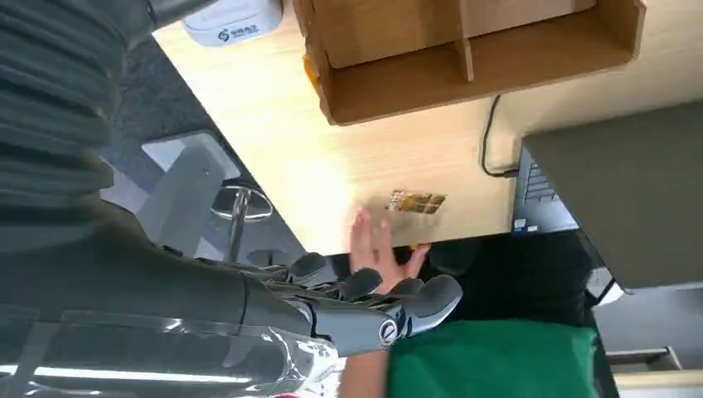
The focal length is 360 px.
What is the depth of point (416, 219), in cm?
60.8
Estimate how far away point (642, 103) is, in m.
0.390
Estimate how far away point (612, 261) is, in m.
0.262
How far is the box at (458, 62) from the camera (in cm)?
21.6
